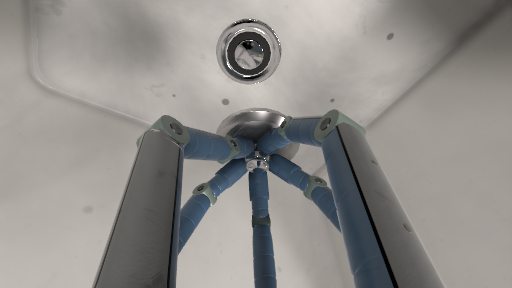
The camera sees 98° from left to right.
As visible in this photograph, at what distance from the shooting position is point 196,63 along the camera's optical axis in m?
0.32

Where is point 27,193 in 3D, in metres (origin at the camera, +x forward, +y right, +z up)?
(0.245, -0.249, -0.054)

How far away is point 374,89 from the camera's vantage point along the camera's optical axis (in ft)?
1.20

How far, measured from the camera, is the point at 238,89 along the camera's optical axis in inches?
13.88

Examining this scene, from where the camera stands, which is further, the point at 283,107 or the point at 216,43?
the point at 283,107

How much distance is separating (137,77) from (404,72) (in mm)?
405

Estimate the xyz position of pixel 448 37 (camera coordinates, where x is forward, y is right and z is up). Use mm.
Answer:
(316, 270, 150)

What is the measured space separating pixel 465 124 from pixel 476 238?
137mm

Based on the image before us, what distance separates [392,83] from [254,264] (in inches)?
13.99

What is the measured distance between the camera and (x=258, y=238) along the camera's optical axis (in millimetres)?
149

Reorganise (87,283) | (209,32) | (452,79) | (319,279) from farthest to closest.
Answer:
(319,279), (452,79), (209,32), (87,283)

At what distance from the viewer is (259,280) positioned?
0.434ft

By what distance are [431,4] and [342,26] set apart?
0.11 metres

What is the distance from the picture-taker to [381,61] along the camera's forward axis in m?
0.33

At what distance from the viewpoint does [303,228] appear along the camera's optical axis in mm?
424

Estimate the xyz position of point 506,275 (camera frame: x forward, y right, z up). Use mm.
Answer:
(220, 245, -129)

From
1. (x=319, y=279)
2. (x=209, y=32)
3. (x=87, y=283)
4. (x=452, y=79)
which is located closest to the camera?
(x=87, y=283)

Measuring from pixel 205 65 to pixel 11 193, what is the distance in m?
0.26

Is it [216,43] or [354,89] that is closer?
[216,43]

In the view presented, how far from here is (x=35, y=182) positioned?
0.26m

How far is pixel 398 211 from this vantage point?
1.99 inches

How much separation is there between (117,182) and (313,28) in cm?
33.2
